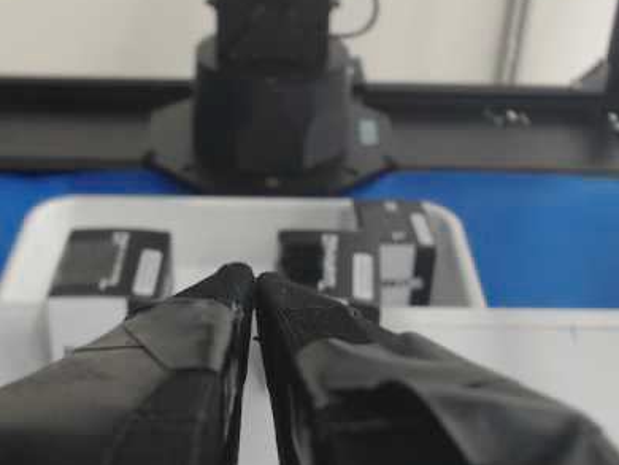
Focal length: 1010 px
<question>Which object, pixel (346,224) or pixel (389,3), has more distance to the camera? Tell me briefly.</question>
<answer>My answer is pixel (389,3).</answer>
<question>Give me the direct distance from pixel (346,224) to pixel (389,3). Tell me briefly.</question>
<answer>Somewhere around 1.016 m.</answer>
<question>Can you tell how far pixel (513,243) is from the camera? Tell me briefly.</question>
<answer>Pixel (513,243) sits about 0.735 m away.</answer>
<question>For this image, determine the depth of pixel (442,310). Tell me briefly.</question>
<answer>Depth: 0.522 m.</answer>
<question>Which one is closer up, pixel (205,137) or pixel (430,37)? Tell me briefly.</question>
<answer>Pixel (205,137), I think.</answer>
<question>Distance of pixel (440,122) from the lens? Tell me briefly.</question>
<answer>It's 0.940 m away.</answer>
